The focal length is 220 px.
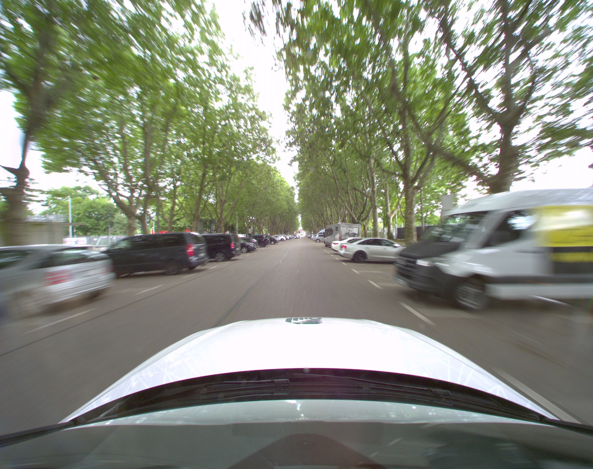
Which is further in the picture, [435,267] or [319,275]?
[319,275]

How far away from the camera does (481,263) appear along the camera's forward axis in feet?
15.1

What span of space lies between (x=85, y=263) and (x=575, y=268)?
36.3 feet

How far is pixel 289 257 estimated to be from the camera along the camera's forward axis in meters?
15.6

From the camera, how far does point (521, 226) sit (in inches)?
191

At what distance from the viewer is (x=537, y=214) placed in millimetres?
4637

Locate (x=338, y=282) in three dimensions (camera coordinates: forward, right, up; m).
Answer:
(7.08, 1.23, -1.56)

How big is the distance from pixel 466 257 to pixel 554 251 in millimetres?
1776

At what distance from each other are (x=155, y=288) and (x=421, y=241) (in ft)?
26.3

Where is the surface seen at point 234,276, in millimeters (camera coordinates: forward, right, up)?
(8727, -2604, -1666)

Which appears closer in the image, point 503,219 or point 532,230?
point 532,230

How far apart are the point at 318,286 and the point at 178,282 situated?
5.09 metres

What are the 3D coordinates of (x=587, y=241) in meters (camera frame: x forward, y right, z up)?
(4.58, 5.91, -0.16)

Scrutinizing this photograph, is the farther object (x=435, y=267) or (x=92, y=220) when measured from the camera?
(x=92, y=220)

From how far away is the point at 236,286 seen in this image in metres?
6.92

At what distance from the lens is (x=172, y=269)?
9.91 m

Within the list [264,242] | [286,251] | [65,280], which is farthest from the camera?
[264,242]

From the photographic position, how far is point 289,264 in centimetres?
1194

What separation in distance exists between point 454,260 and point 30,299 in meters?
9.08

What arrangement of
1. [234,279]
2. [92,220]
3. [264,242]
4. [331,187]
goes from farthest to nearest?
1. [92,220]
2. [331,187]
3. [264,242]
4. [234,279]

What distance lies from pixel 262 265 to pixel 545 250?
33.2ft

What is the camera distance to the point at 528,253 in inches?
180

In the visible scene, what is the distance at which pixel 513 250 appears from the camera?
4.57 metres
